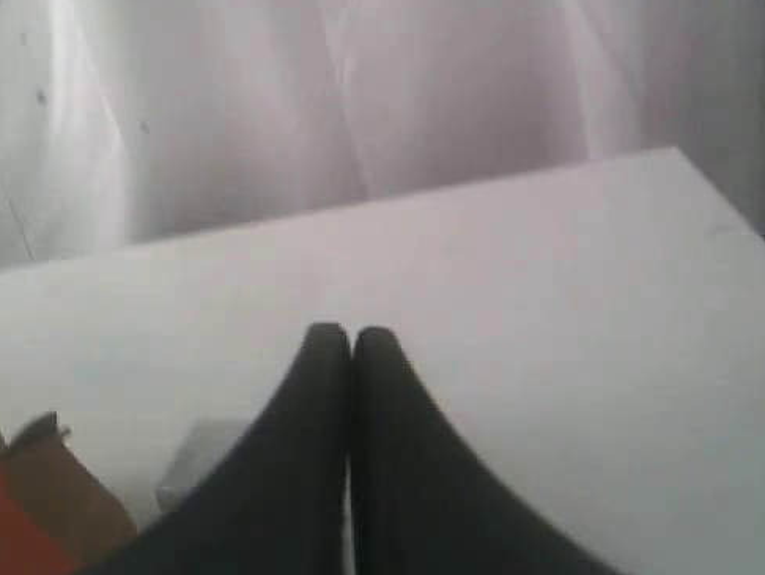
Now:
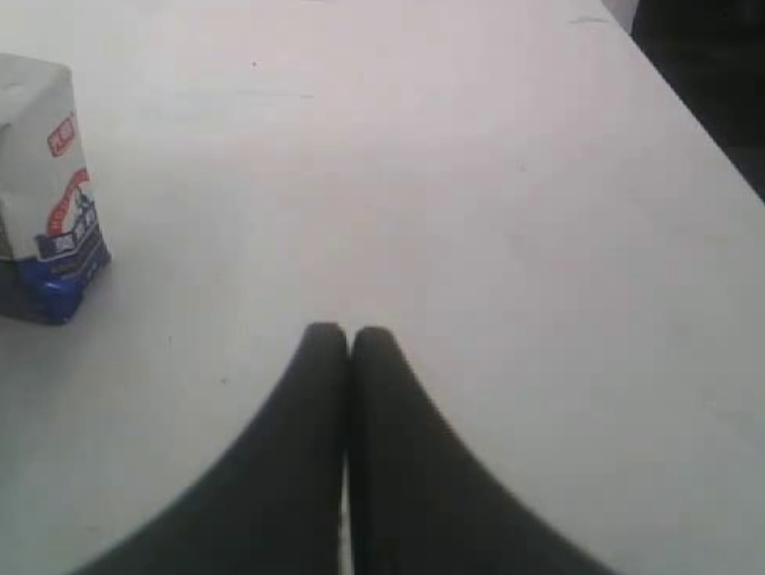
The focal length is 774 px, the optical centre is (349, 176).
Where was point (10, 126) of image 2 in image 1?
hidden
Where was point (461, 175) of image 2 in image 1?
[625, 430]
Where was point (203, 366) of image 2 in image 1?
out of view
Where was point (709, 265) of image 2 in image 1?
out of view
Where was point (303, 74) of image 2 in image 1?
[454, 334]
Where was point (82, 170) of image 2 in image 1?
hidden
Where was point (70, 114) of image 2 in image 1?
hidden
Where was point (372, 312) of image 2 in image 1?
out of view
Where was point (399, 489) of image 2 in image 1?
on the gripper
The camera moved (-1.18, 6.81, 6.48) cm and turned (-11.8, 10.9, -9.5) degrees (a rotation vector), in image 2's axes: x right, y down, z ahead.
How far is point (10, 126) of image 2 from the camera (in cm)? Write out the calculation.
Match in image 1: hidden, so can't triangulate
Depth: about 28.3 cm
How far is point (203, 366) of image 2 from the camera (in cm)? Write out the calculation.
Match in image 1: out of view, so can't triangulate
Depth: about 32.4 cm
